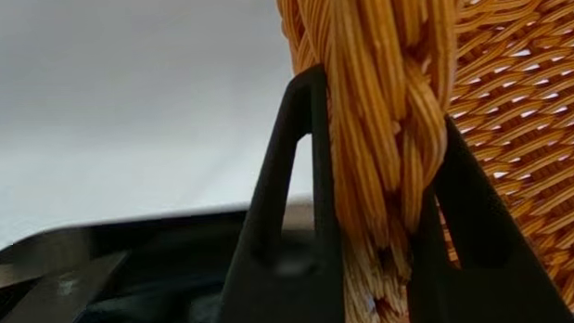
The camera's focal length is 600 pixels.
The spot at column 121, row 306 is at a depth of 38.2 cm.
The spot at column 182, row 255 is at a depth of 38.4 cm.
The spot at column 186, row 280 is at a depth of 39.7 cm.
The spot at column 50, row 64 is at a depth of 24.5 cm.
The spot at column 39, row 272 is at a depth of 33.8 cm.
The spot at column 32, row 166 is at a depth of 26.7 cm.
